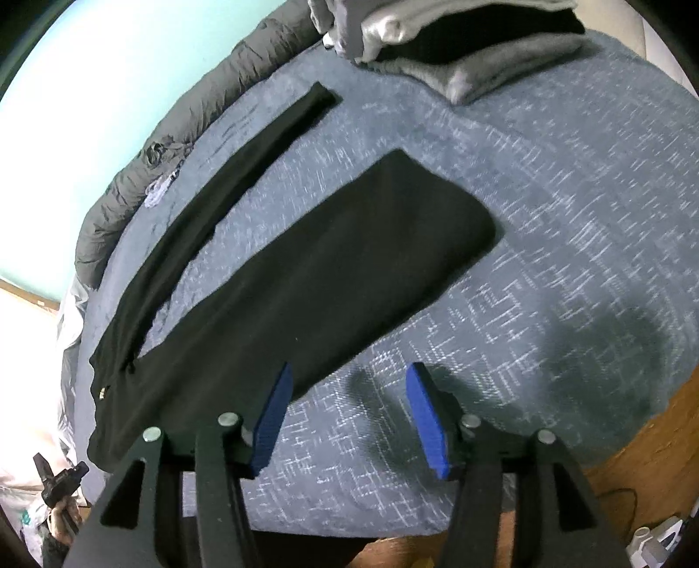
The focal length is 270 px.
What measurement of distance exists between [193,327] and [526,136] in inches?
14.05

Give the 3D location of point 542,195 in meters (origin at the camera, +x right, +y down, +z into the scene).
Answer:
(0.115, -0.061, 0.120)

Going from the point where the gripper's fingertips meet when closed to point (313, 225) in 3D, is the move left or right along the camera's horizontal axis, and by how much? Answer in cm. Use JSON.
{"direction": "left", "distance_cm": 2.8}

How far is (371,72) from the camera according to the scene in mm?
318

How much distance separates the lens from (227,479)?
5.0 centimetres

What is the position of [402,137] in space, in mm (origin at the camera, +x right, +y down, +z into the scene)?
(48, -147, 209)

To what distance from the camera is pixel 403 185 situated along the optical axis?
16.4 cm

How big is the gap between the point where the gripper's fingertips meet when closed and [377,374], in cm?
2.0

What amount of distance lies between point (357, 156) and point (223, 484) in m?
0.265

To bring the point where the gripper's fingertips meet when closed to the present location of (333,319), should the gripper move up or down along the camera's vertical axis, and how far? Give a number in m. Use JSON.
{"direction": "up", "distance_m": 0.024}

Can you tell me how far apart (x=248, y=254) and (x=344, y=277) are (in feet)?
0.508

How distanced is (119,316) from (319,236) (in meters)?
0.595

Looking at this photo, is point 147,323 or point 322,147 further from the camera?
point 147,323

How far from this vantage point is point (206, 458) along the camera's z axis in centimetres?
5.6

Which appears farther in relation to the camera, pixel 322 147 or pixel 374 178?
pixel 322 147

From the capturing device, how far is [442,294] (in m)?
0.139

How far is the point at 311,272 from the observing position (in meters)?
0.180

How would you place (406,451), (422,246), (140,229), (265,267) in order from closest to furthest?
(406,451) < (422,246) < (265,267) < (140,229)

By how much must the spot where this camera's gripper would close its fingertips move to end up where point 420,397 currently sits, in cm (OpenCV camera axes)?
(2.6, 0.1, -3.3)

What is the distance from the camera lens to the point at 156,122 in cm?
81.1

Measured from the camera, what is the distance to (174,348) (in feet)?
0.915

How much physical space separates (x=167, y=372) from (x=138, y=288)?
0.299 metres

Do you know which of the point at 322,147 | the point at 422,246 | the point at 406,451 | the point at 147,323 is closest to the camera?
the point at 406,451

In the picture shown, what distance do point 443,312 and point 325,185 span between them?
17.6 centimetres

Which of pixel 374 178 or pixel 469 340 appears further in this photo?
pixel 374 178

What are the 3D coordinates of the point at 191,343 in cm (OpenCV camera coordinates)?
(-16.2, 4.6, 23.9)

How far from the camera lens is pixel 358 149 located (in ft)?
0.784
